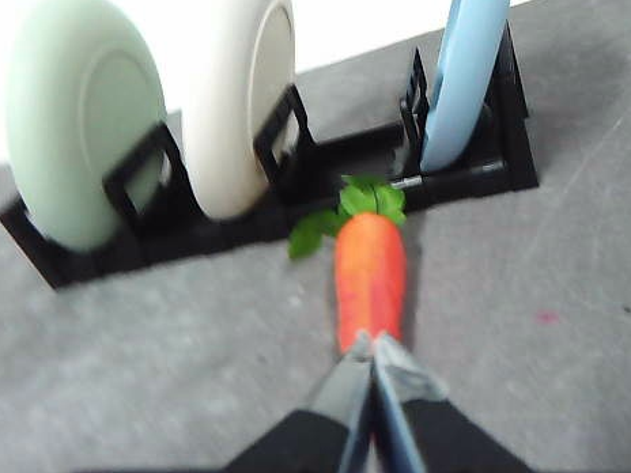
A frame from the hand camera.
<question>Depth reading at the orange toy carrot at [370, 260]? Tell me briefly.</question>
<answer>The camera is separated from the orange toy carrot at [370, 260] by 33.1 cm.</answer>
